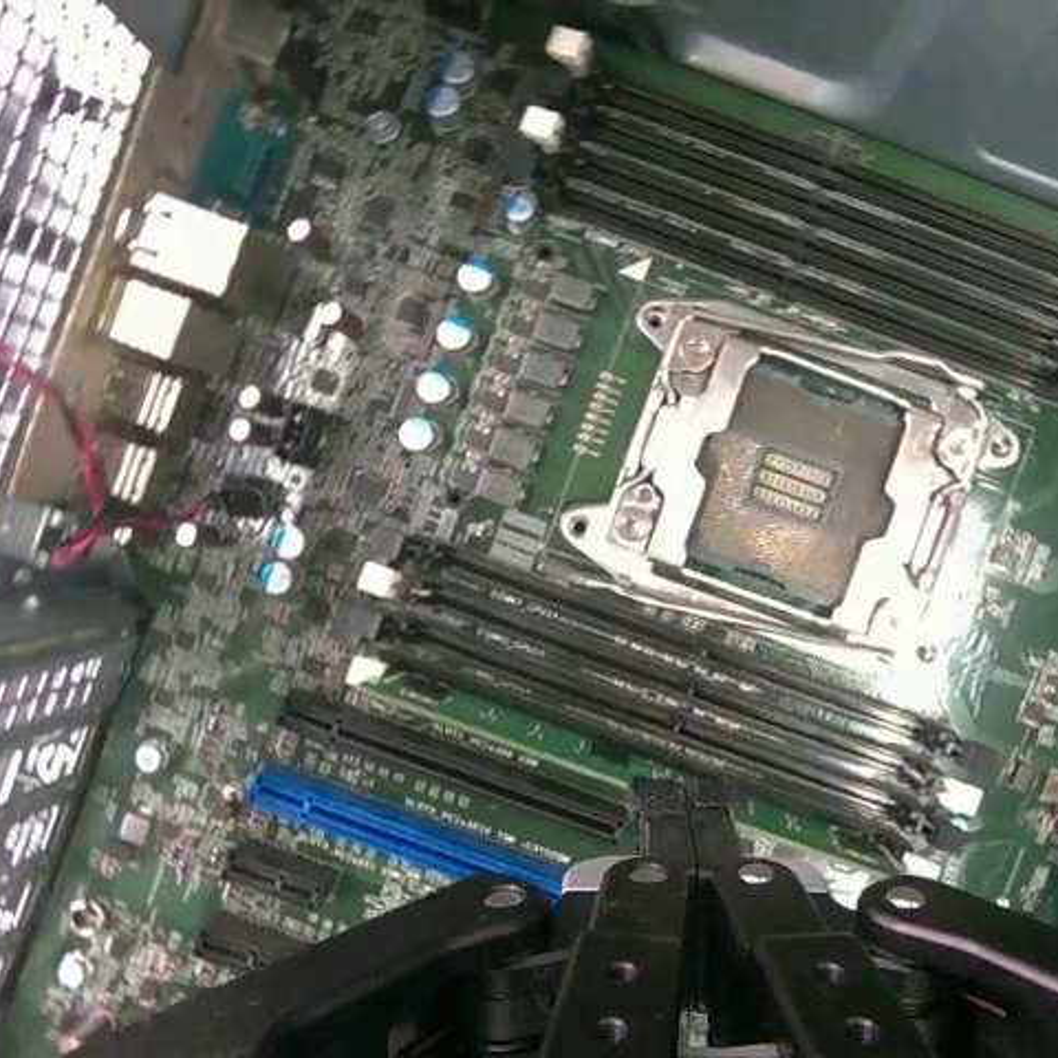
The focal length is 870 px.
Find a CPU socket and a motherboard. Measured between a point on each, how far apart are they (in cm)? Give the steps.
CPU socket: at (799, 468), depth ≈ 21.9 cm
Motherboard: at (666, 428), depth ≈ 21.7 cm
Difference in the image plane ≈ 3.5 cm
Depth difference = 21.9 - 21.7 = 0.2 cm
Straight-line distance = √(difference in the image plane² + depth difference²) = √(3.5² + 0.2²) = 3.5 cm
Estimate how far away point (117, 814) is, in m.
0.221
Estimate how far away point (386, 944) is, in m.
0.086
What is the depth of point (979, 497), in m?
0.222
